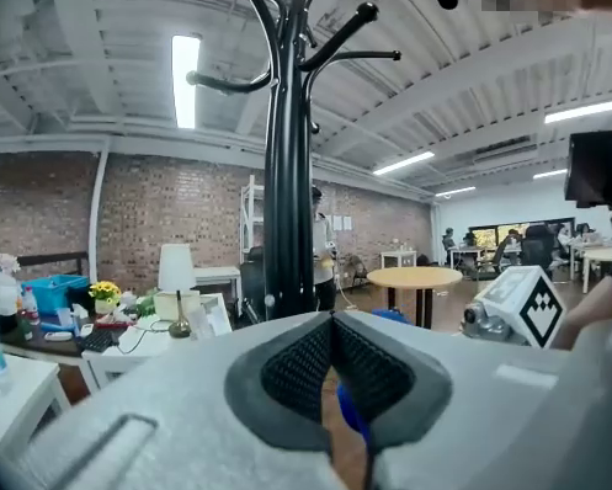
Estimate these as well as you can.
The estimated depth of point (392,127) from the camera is 2.56 m.
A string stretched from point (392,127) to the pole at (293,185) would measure 3.39 m.
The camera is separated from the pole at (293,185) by 0.19 m.
